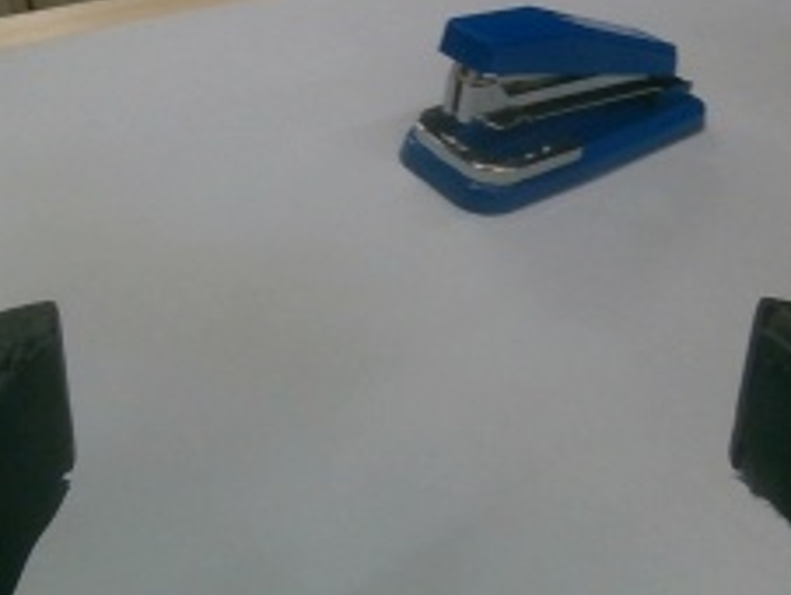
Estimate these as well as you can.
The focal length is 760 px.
how long is the blue stapler actually, not in the image
Give it in inches. Return JSON. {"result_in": 4.3}
What width must the gripper clear to close on the blue top cover, in inches? Return JSON. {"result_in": 0.8}
width of the blue stapler, in inches? Return JSON. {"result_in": 2.7}
